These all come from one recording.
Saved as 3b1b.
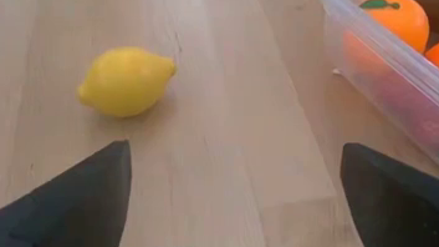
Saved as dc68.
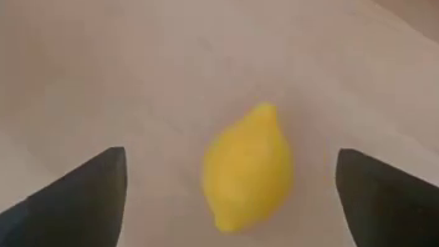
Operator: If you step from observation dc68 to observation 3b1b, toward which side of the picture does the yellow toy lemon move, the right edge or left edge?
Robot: left edge
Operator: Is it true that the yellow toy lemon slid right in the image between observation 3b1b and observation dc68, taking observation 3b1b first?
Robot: yes
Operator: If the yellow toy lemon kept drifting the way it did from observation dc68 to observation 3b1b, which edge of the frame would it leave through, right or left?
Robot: left
